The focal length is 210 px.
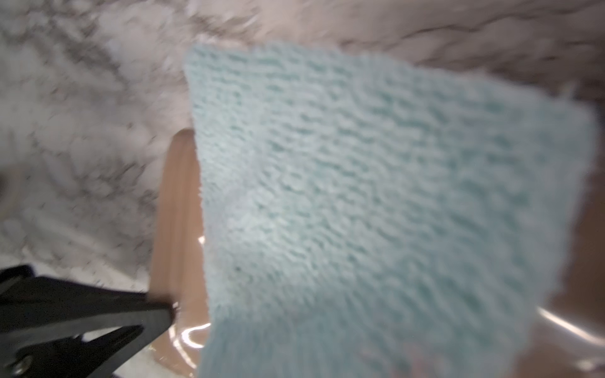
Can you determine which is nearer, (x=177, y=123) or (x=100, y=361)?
(x=100, y=361)

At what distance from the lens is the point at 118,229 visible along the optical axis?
19.8 cm

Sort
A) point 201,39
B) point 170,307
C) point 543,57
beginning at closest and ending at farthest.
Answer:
point 543,57
point 170,307
point 201,39

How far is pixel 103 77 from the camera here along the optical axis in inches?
7.14

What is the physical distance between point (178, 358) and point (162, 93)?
18.0 cm

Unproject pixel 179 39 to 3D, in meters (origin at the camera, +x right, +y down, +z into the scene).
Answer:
(-0.092, -0.103, 0.158)

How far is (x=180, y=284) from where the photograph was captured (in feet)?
0.431

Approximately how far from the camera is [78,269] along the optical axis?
22.1 centimetres

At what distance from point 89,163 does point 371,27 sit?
0.260 m

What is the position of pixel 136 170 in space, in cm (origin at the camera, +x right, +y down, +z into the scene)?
(-14.4, -1.4, 18.3)

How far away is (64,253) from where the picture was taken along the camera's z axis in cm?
22.3

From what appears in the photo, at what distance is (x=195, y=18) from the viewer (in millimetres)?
153

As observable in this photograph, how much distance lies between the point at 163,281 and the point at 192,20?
170mm

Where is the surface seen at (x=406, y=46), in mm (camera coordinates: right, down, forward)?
(60, -75, 121)

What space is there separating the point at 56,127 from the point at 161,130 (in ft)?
0.414

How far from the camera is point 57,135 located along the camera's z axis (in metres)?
0.204

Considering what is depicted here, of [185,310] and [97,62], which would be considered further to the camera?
[97,62]

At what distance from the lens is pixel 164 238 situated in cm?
13.2

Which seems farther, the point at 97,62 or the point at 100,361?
the point at 97,62

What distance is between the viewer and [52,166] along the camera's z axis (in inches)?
8.31

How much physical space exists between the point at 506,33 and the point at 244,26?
15.2 centimetres

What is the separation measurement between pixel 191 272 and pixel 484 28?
0.207 metres

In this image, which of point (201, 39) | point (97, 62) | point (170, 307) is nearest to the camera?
point (170, 307)
